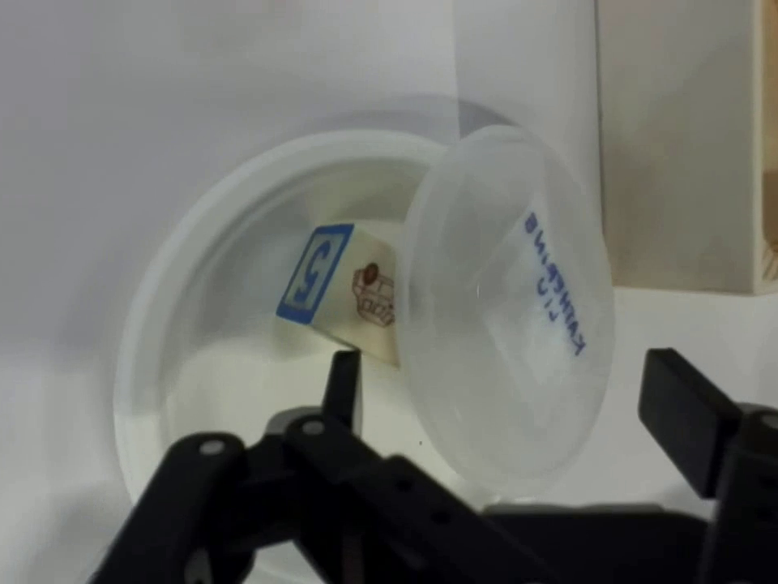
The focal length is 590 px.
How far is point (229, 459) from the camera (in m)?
0.107
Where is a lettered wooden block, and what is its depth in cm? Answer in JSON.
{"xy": [344, 283], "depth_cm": 15.8}
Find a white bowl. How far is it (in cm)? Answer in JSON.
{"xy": [136, 365], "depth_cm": 15.1}
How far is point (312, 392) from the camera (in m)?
0.178
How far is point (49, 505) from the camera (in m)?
0.151
